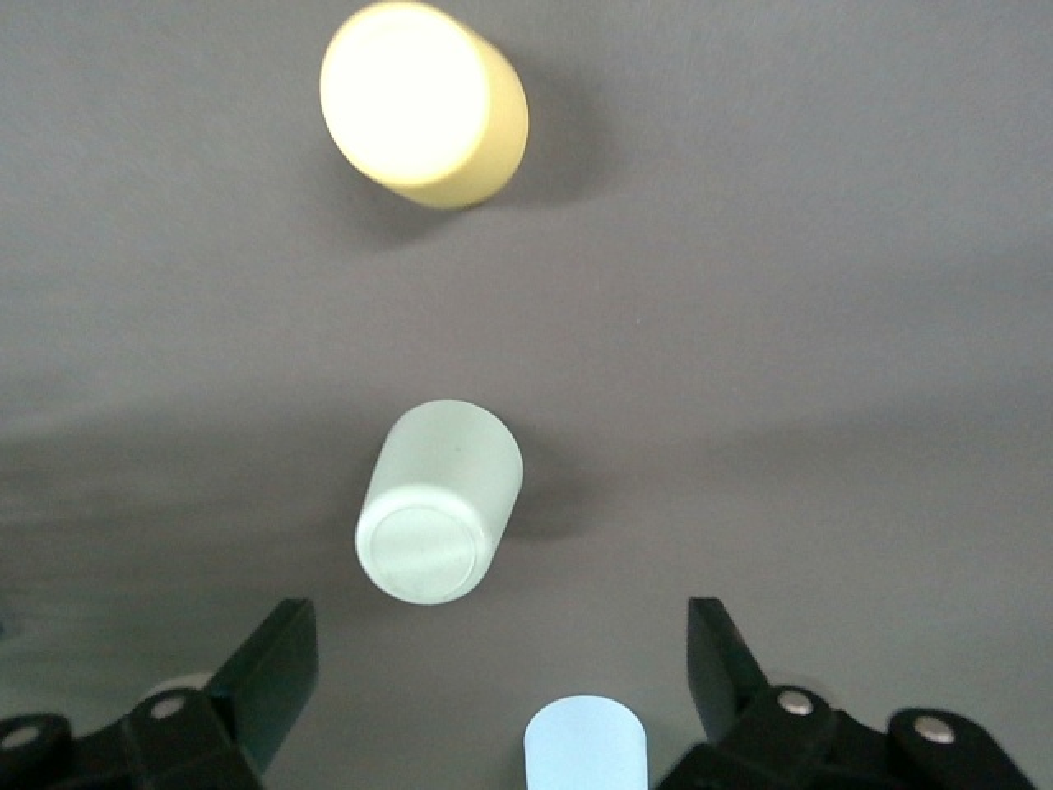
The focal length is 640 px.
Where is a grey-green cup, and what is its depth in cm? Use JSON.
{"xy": [438, 502], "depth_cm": 24.9}
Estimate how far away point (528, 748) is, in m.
0.380
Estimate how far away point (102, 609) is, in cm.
36.8
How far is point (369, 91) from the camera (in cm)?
20.5
